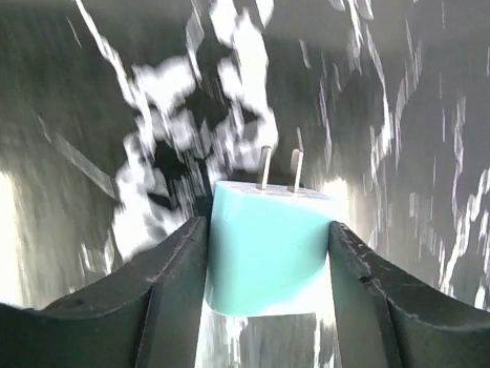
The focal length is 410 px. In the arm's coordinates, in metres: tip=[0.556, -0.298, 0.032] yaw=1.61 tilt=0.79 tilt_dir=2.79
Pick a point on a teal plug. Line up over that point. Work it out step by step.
Teal plug: pixel (270, 230)
Where the gripper would land: (270, 232)
Gap right in the image ≈ -0.005 m
Gap up in the image ≈ 0.005 m
Image right, in the arm's axes = (cos(yaw), sin(yaw)) = (cos(1.61), sin(1.61)) = (-0.039, 0.999)
Image up, in the arm's axes = (-sin(yaw), cos(yaw)) = (-0.999, -0.039)
Move = gap right · image right + gap up · image up = -0.005 · (-0.039, 0.999) + 0.005 · (-0.999, -0.039) = (-0.005, -0.005) m
Target = tip + move = (0.556, -0.298) + (-0.005, -0.005) = (0.551, -0.303) m
Length of the move = √((-0.005)² + (-0.005)²) = 0.007 m
Lined up already (within 0.02 m)? 0.007 < 0.02, so yes
